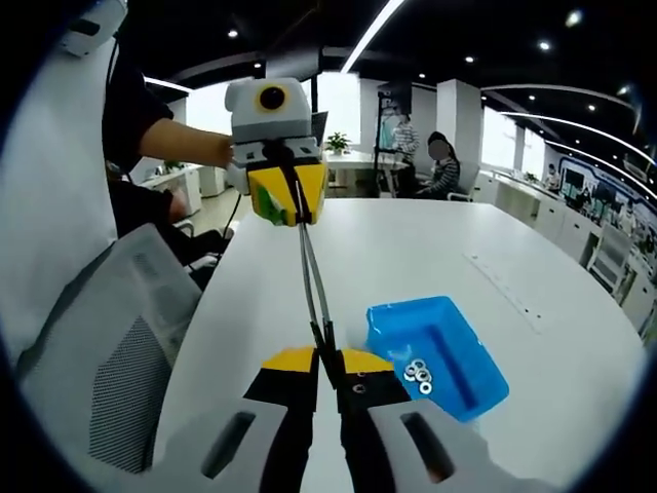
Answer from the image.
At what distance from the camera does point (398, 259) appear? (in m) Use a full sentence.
Looking through the camera, point (398, 259) is about 0.445m away.
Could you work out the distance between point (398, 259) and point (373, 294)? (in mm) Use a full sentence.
The direct distance between point (398, 259) and point (373, 294) works out to 133mm.
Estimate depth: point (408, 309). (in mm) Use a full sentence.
Looking through the camera, point (408, 309) is about 258mm away.
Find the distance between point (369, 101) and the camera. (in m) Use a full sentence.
Along the camera's viewing axis, point (369, 101) is 3.635m out.
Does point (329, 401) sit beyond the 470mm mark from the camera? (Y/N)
N
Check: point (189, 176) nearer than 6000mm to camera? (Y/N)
Y
